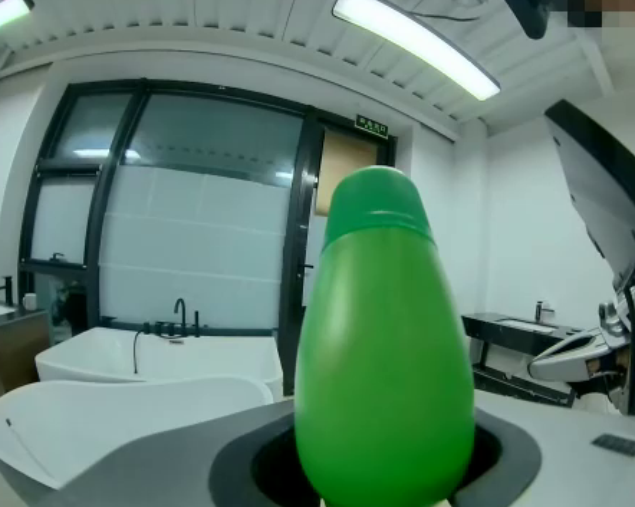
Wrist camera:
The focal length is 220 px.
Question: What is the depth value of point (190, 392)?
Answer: About 815 millimeters.

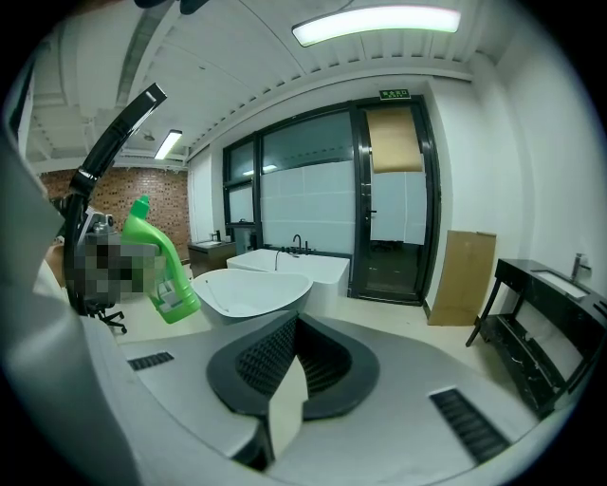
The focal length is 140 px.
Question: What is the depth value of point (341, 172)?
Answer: About 1636 millimeters.

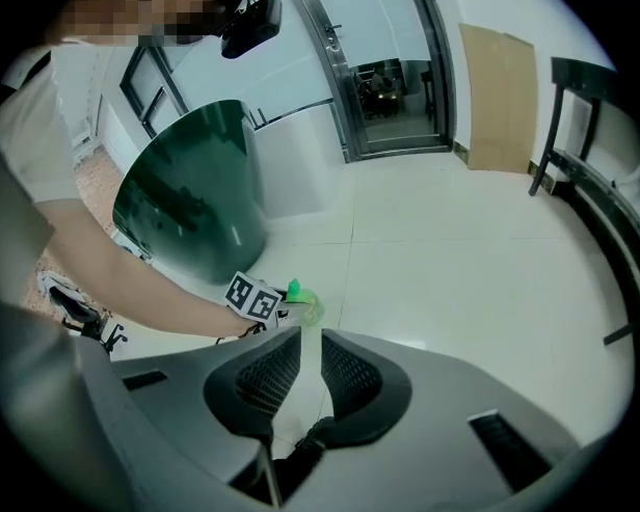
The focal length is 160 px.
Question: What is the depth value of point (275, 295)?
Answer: About 299 millimeters.

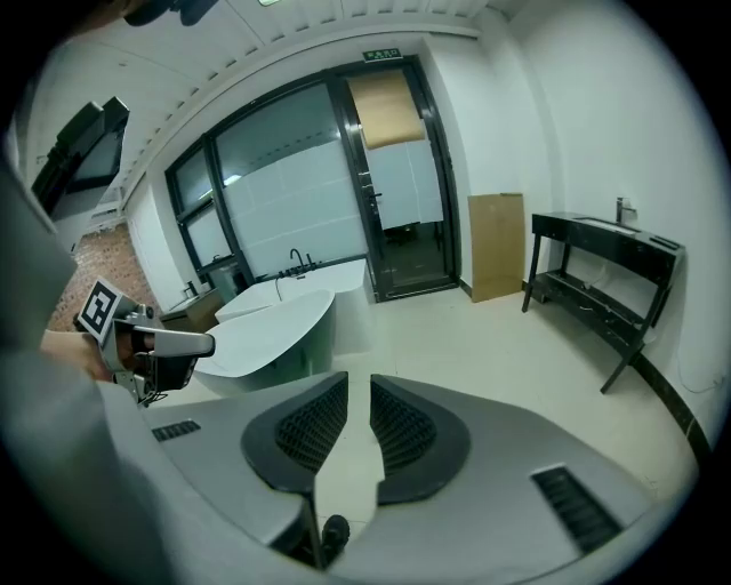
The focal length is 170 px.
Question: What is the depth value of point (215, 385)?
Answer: About 697 millimeters.

